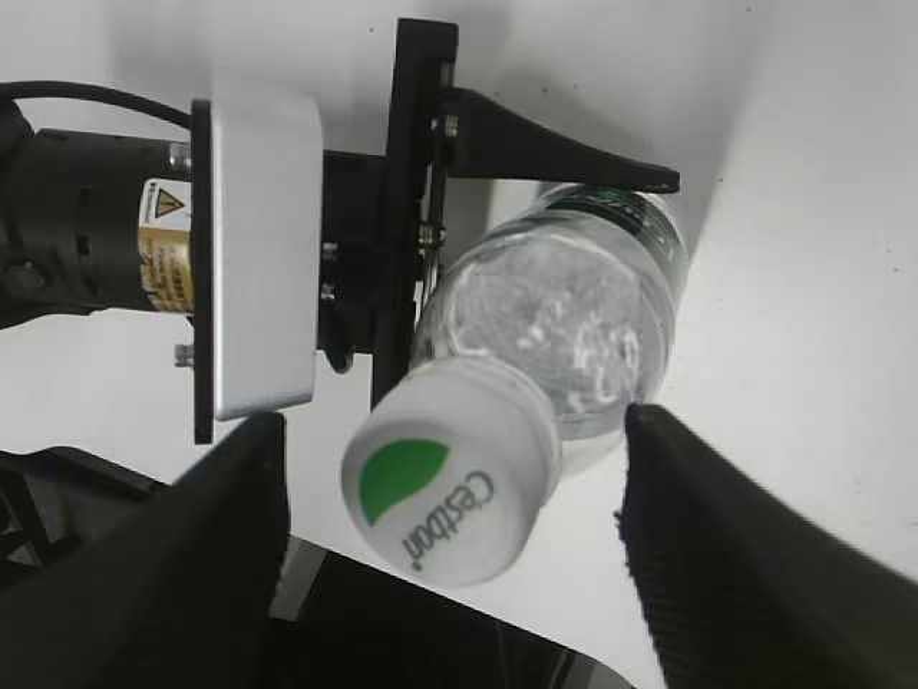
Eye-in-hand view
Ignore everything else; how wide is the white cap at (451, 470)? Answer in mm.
29
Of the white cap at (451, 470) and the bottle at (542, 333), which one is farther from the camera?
bottle
